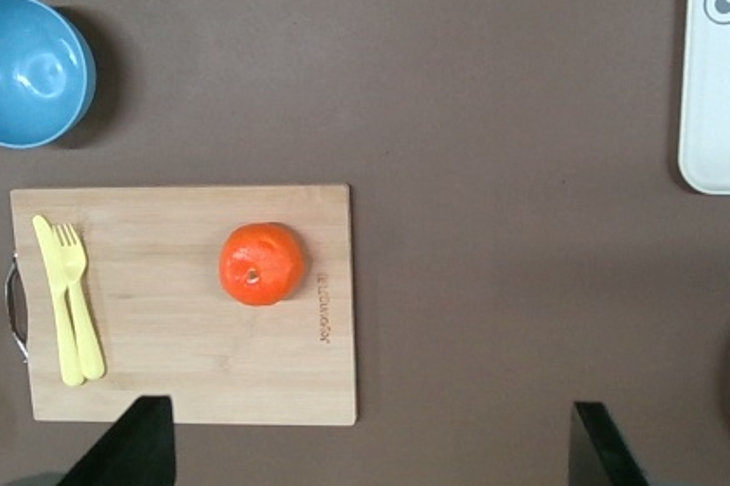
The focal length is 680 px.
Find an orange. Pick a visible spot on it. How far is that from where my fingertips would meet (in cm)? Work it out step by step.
Where the fingertips would meet: at (373, 438), depth ~ 16.4 cm
Orange: at (261, 264), depth ~ 58.9 cm
Forward = object depth - fingertip depth = 58.9 - 16.4 = 42.5 cm
Right of the fingertips ~ -12.4 cm
Down from the fingertips ~ 0.8 cm
Distance = sqrt(forward**2 + right**2 + down**2) = sqrt(42.5**2 + (-12.4)**2 + 0.8**2) = 44.3 cm
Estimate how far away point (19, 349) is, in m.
0.684
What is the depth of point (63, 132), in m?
0.602
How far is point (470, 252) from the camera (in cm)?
64.8
